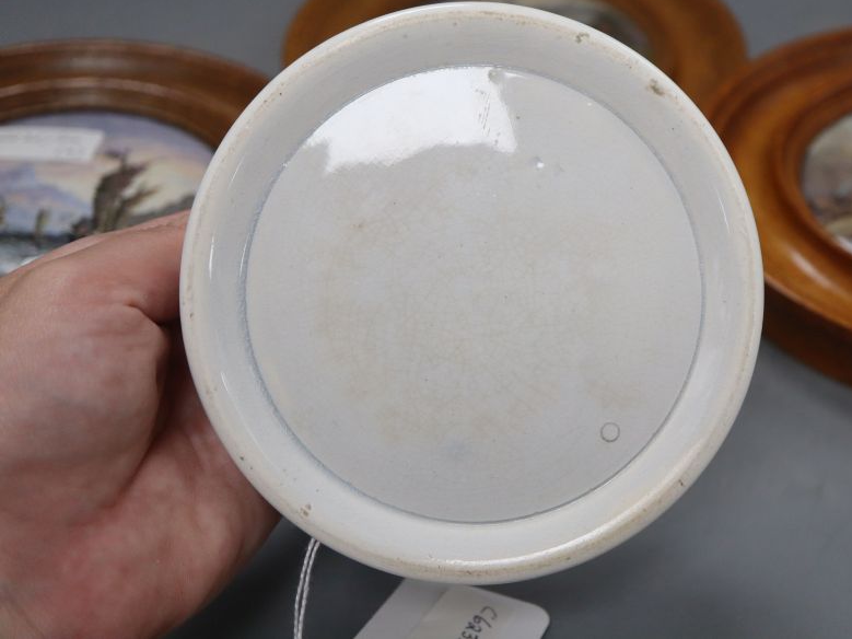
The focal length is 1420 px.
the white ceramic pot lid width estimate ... 118 mm
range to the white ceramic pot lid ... 290 mm
